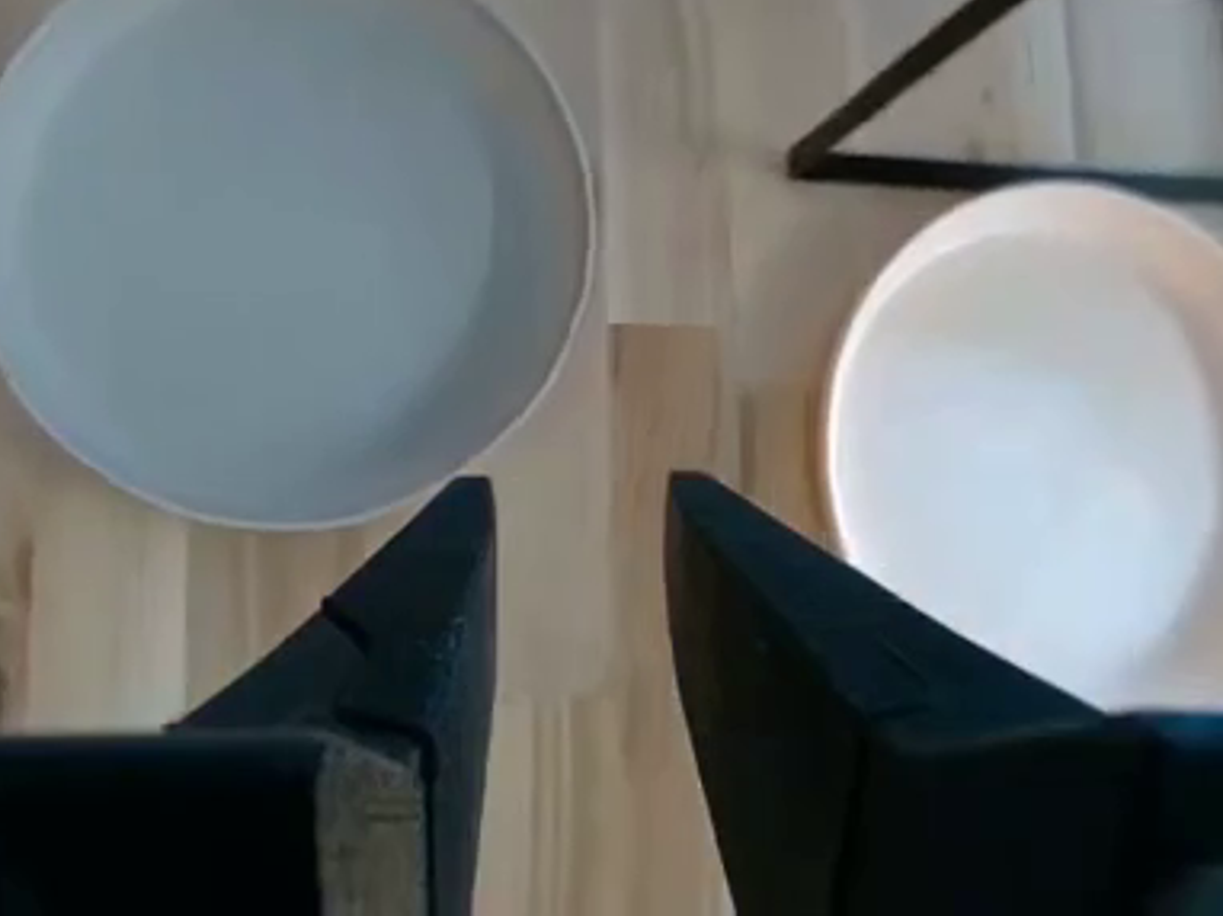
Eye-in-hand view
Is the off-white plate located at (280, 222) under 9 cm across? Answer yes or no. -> No.
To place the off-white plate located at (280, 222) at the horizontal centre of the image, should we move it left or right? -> Right.
